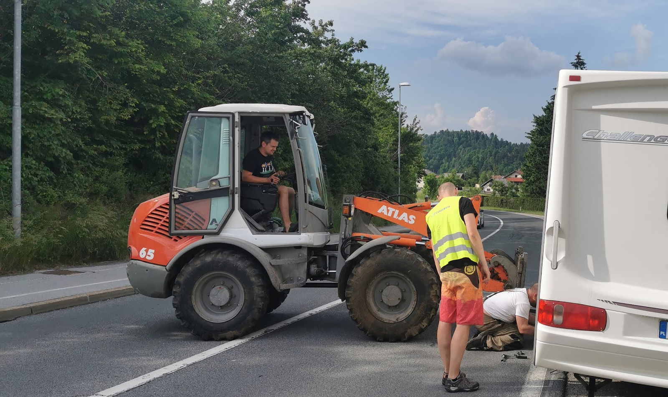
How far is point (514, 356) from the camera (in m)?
6.391
